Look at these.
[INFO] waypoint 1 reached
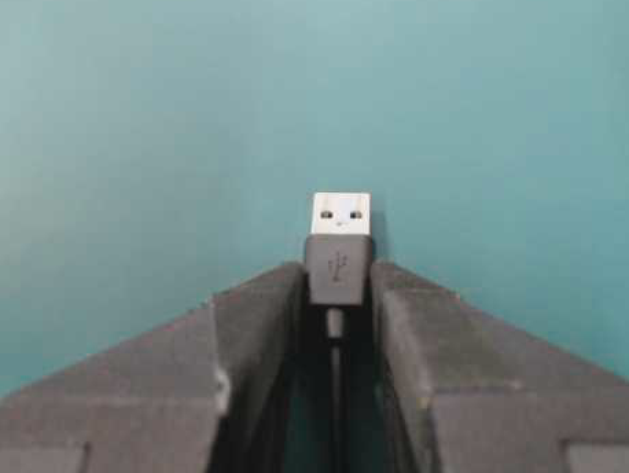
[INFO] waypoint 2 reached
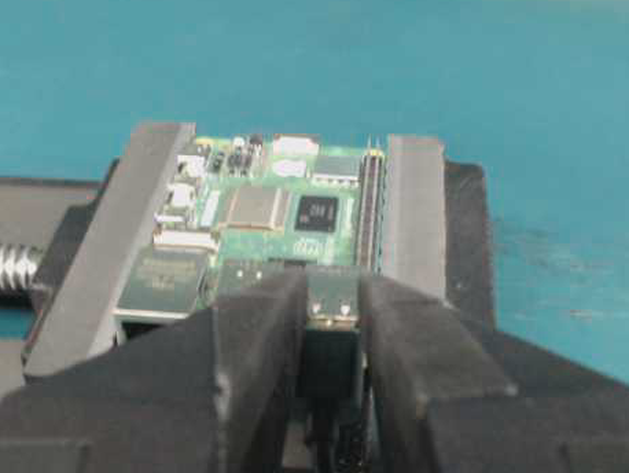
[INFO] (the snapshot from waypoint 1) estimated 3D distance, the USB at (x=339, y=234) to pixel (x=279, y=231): 0.6 in
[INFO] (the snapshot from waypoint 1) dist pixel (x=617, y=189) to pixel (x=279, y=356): 3.7 in
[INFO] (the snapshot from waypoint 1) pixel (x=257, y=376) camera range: 4.3 in
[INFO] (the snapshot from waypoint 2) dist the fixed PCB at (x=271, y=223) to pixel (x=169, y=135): 2.1 in
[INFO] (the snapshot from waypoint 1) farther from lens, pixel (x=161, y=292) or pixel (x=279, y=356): Pixel (x=161, y=292)
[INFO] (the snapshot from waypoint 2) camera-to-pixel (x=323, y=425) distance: 6.5 in
